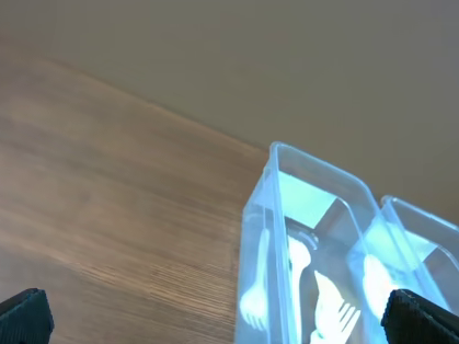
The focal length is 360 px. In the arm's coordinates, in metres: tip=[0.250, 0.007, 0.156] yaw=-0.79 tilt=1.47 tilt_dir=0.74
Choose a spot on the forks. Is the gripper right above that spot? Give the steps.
Forks: at (335, 316)
Going straight down, the gripper lands: below the picture
Gap right in the picture ≈ 0.204 m
Gap up in the picture ≈ 0.173 m
Picture right, in the arm's axes = (cos(yaw), sin(yaw)) = (cos(-0.79), sin(-0.79)) = (0.704, -0.710)
Picture up, in the arm's axes = (-sin(yaw), cos(yaw)) = (0.710, 0.704)
Move = gap right × picture right + gap up × picture up = 0.204 × (0.704, -0.710) + 0.173 × (0.710, 0.704) = (0.266, -0.023) m
Goal = tip + move = (0.250, 0.007) + (0.266, -0.023) = (0.516, -0.016) m
Distance to move = √(0.266² + (-0.023)²) = 0.267 m
Lined up (within 0.02 m)? 0.267 ≥ 0.02, so no
